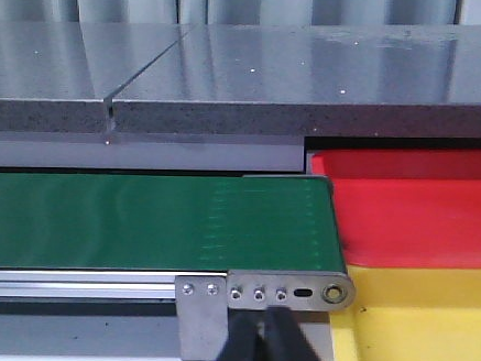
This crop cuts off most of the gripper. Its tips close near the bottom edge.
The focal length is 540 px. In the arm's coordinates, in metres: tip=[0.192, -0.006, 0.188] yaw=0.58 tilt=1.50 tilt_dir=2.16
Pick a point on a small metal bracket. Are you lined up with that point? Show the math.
Small metal bracket: at (201, 294)
Where the gripper would land, going straight down: below the picture
Offset right in the picture ~ -0.048 m
Offset up in the picture ~ 0.197 m
Picture right, in the arm's axes = (cos(yaw), sin(yaw)) = (cos(0.58), sin(0.58)) = (0.836, 0.548)
Picture up, in the arm's axes = (-sin(yaw), cos(yaw)) = (-0.548, 0.836)
Move = offset right * picture right + offset up * picture up = -0.048 * (0.836, 0.548) + 0.197 * (-0.548, 0.836) = (-0.148, 0.138) m
Goal = tip + move = (0.192, -0.006) + (-0.148, 0.138) = (0.044, 0.132) m
Length of the move = sqrt((-0.148)**2 + 0.138**2) = 0.202 m
Lined up (within 0.02 m)? 0.202 >= 0.02, so no
